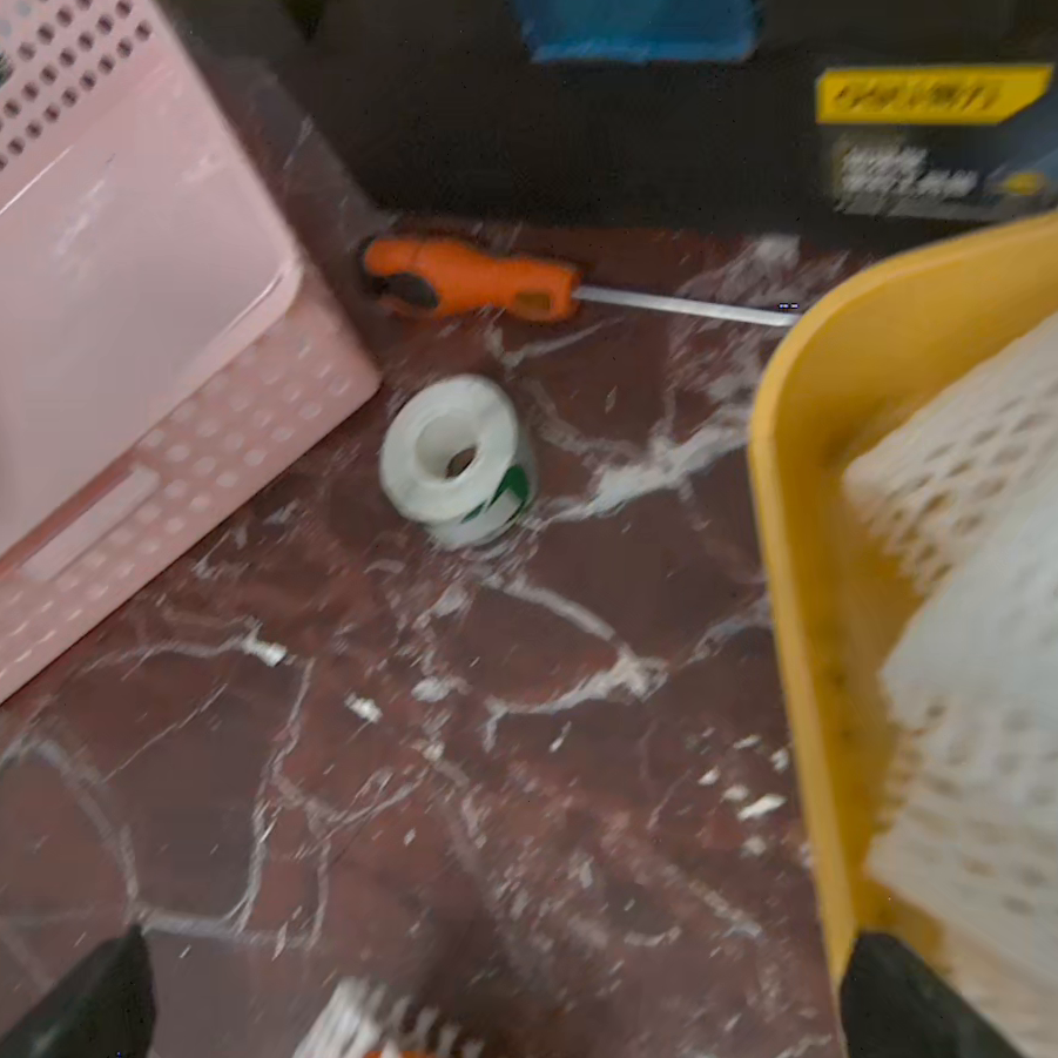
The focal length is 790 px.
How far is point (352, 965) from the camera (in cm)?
26.9
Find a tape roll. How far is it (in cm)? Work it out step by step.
Pixel: (452, 458)
Edges: (421, 390), (490, 538)
Size in pixels = √((490 − 421)² + (538 − 390)²) = 163 px
Actual size ≈ 5.9 cm
Depth = focal length × actual size / size in pixels = 790 × 5.9 / 163 = 28.6 cm
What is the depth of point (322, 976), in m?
0.271
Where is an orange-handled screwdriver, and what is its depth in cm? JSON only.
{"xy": [436, 277], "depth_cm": 32.3}
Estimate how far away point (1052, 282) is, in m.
0.209
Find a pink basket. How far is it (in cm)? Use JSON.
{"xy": [60, 341], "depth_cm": 44.3}
